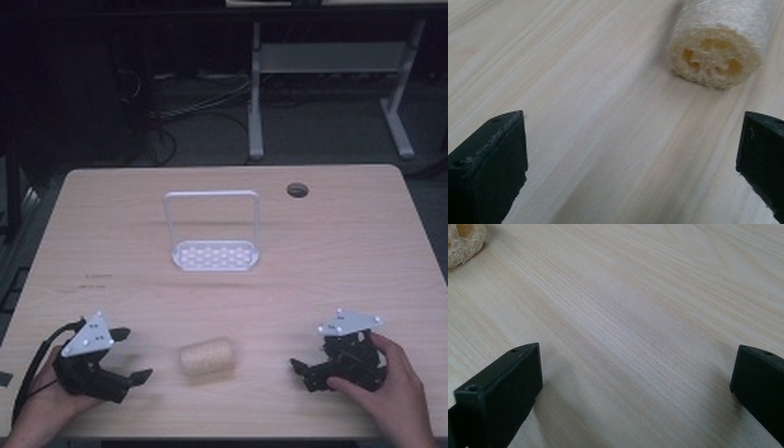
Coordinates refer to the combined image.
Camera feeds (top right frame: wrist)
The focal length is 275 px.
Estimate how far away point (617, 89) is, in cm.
16.3
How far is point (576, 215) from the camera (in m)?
0.126
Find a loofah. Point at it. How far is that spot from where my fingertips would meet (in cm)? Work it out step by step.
Where the fingertips would meet: at (631, 127), depth ≈ 11.4 cm
Loofah: at (720, 27), depth ≈ 12.4 cm
Ahead = object depth − fingertip depth = 12.4 − 11.4 = 1.0 cm
Right of the fingertips ≈ 4.1 cm
Down from the fingertips ≈ -4.5 cm
Distance = √(ahead² + right² + down²) = √(1.0² + 4.1² + (-4.5)²) = 6.2 cm
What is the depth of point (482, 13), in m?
0.196
